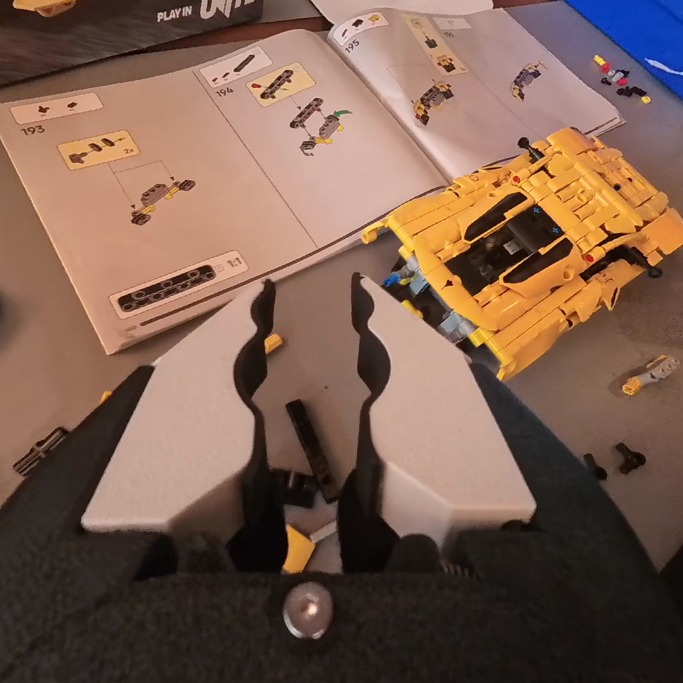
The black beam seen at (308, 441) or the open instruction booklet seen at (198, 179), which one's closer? black beam
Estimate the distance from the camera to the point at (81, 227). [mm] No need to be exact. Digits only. 234
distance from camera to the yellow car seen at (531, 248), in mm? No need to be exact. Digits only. 246
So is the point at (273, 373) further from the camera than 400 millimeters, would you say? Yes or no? no
